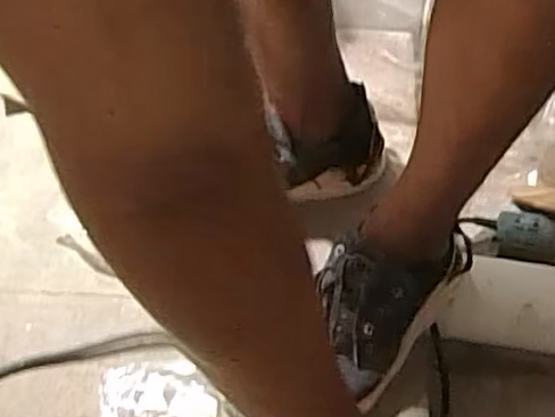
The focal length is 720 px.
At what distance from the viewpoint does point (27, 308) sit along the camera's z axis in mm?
699

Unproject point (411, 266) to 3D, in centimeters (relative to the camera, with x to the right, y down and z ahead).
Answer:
(10.7, 4.7, 57.4)

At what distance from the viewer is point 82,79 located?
0.813 feet

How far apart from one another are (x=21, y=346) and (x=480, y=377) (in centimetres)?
45.8

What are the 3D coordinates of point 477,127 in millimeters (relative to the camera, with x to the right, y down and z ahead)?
(142, -55, 523)

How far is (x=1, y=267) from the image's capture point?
741mm

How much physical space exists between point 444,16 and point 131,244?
1.062 feet

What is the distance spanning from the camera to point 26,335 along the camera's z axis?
0.677 meters

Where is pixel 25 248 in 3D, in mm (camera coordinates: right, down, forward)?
(-262, 45, 754)

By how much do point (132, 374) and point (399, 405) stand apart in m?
0.243

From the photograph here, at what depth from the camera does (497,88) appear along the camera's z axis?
1.652 feet

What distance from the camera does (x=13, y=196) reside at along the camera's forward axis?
2.636 ft

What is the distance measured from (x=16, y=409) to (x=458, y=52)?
46.7 centimetres

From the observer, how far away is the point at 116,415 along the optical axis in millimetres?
612

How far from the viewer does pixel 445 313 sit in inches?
28.14

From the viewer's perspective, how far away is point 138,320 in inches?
26.82
